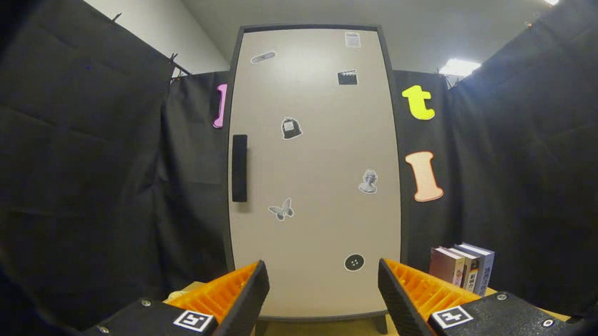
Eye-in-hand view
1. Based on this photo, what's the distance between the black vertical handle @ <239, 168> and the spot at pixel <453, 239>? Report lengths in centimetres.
approx. 116.4 cm
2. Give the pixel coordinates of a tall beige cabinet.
<315, 176>
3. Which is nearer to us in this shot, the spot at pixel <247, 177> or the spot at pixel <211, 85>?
the spot at pixel <247, 177>
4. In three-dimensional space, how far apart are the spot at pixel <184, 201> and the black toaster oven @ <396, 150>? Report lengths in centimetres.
There isn't a black toaster oven in this view.
